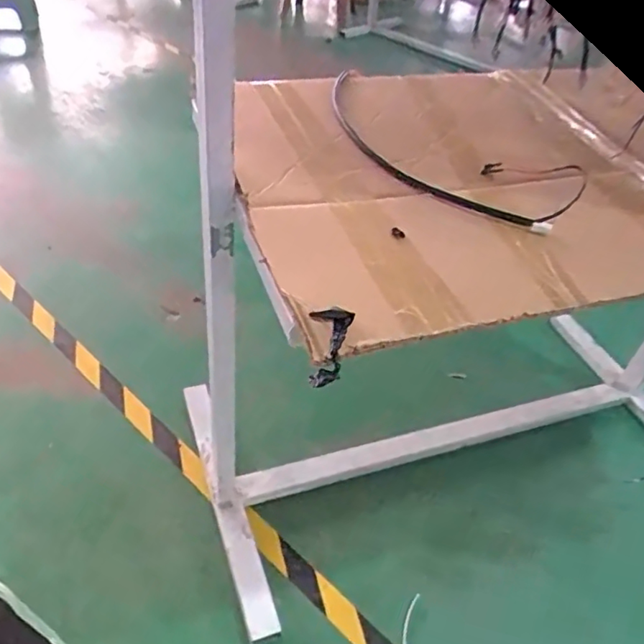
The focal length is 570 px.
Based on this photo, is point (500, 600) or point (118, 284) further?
point (118, 284)

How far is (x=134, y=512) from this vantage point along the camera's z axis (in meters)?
0.95

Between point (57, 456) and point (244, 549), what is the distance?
35.6cm

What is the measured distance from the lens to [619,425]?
3.713 feet

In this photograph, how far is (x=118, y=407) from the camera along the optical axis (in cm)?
112.6

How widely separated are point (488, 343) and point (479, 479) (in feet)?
1.03

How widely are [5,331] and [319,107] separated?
2.873 feet

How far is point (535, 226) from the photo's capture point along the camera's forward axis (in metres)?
0.56

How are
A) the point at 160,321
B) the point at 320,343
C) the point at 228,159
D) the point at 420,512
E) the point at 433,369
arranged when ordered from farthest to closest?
the point at 160,321
the point at 433,369
the point at 420,512
the point at 228,159
the point at 320,343

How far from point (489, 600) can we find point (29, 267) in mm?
1403

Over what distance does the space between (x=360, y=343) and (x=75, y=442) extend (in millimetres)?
760

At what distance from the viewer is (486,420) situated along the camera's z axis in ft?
3.71

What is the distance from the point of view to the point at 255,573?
88.6cm

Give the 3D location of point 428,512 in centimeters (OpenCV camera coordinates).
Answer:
(18.6, 33.3, 100.0)

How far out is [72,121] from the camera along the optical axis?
184.8cm

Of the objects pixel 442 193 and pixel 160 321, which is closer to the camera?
pixel 442 193

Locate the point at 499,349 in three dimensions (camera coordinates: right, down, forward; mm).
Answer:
(382, 60, 1238)

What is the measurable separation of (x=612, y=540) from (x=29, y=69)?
2.33 meters

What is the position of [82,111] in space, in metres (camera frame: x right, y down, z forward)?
(-0.777, -0.683, 1.858)

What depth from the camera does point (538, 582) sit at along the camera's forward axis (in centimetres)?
94.4

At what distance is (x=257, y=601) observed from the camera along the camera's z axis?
0.86 metres

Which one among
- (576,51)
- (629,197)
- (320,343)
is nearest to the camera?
(320,343)
